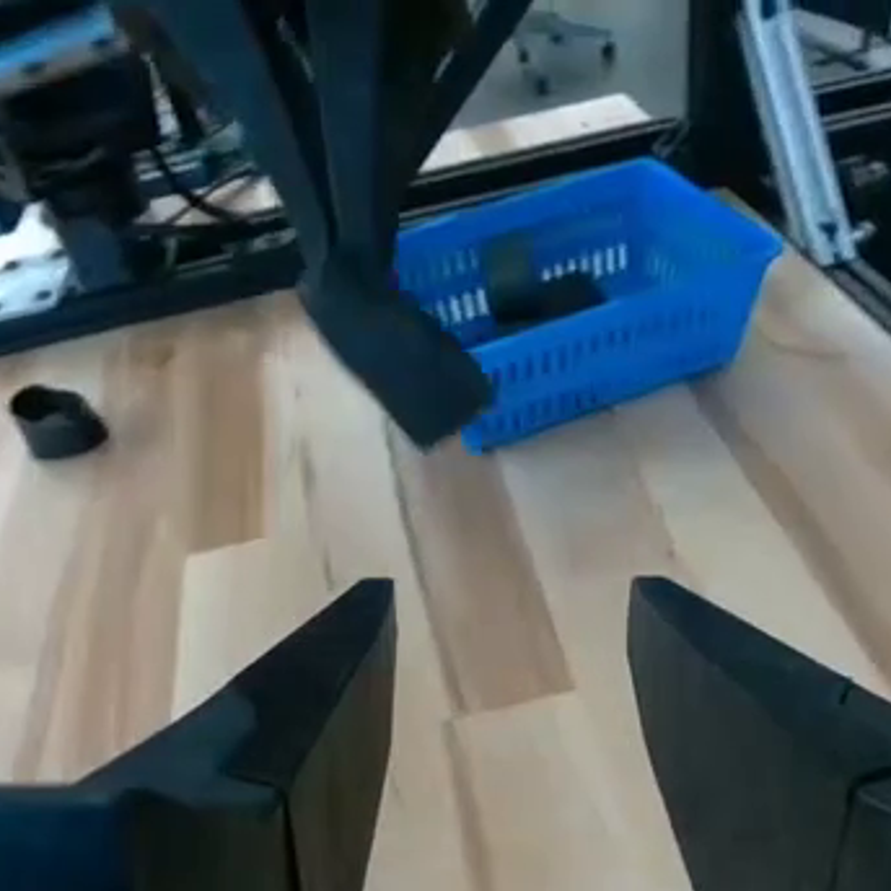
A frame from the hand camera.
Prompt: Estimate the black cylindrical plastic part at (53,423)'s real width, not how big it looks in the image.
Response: 3.4 centimeters

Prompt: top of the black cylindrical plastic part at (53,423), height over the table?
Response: 1.8 centimeters

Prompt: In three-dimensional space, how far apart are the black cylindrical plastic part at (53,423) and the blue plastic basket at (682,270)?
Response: 30.4 centimeters

